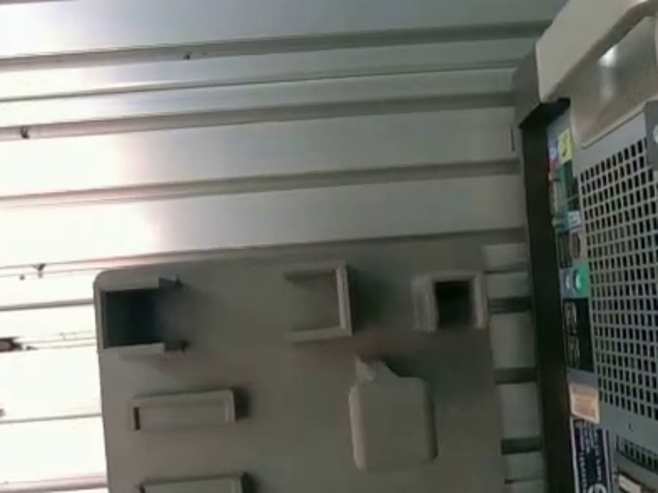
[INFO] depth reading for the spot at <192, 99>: 38.5 cm
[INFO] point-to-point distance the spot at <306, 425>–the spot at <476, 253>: 13.5 cm
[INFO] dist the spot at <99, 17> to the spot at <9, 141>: 8.8 cm
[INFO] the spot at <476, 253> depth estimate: 37.2 cm
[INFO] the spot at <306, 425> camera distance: 36.1 cm
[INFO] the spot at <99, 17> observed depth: 39.0 cm
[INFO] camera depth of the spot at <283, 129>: 38.2 cm
